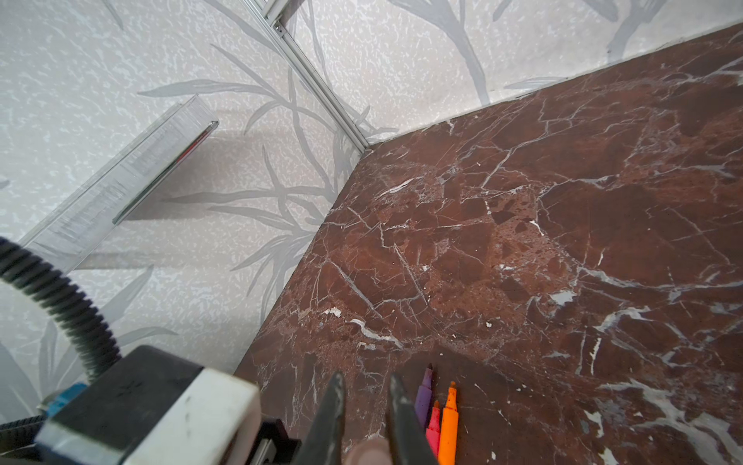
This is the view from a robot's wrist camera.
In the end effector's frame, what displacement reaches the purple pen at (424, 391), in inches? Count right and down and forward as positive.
[2.9, 7.5, 4.9]

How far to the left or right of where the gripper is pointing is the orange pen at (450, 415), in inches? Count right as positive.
3.6

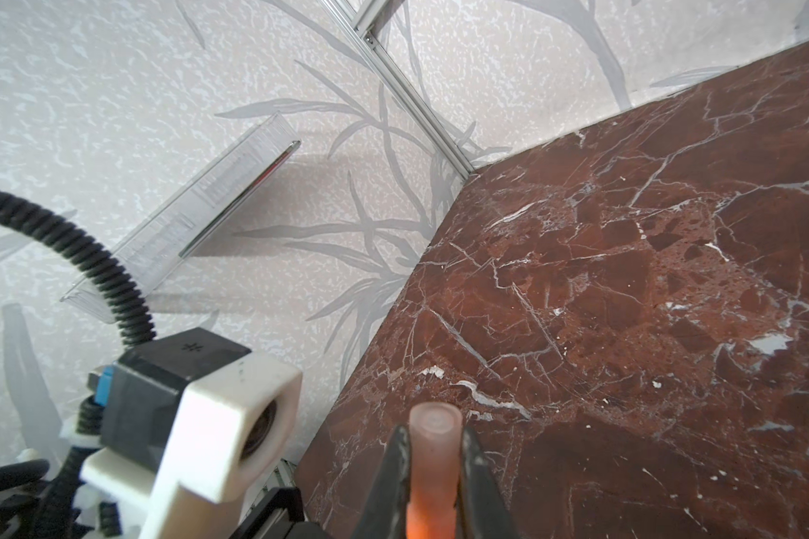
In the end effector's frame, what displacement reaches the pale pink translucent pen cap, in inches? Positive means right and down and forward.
[0.1, -0.4, -0.1]

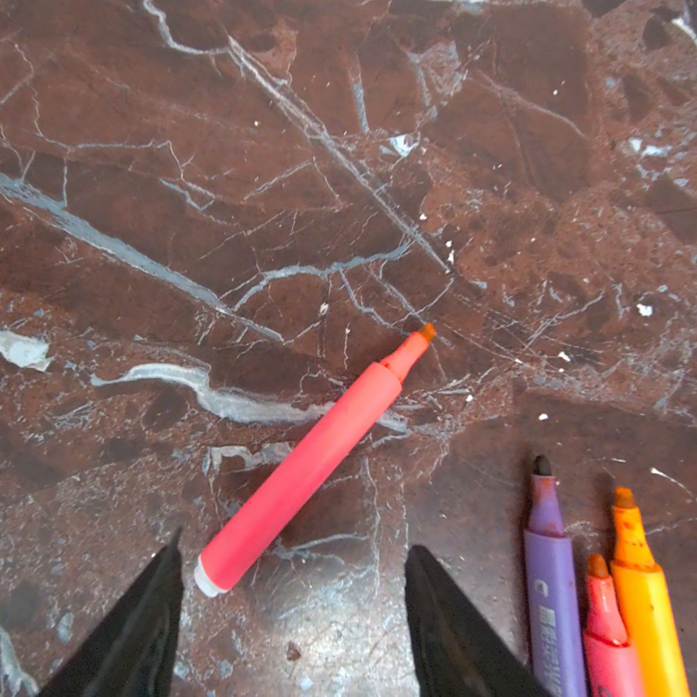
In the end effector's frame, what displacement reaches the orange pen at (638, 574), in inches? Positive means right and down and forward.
[4.9, 1.7, 1.1]

